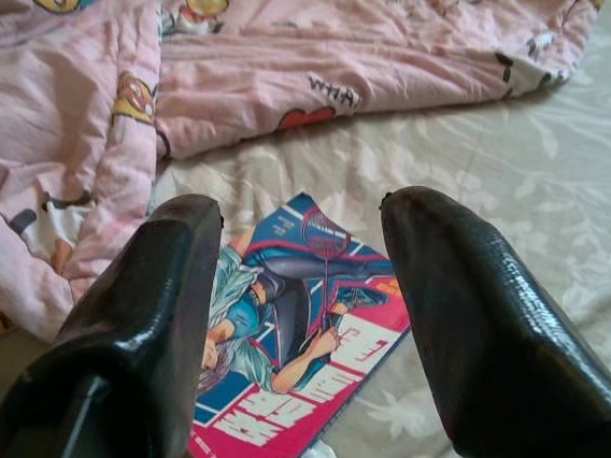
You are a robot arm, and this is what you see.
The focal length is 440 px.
> Which object has the greater depth, the spot at column 321, row 37 or the spot at column 75, row 175?
spot at column 321, row 37
> what's the real distance the glossy comic book at column 296, row 342 to the spot at column 75, row 175
Answer in cm. Number only.
21.9
> Taking the spot at column 422, row 405 as the closer one, how much farther is the spot at column 115, row 144 in cm? Number only.
5.4
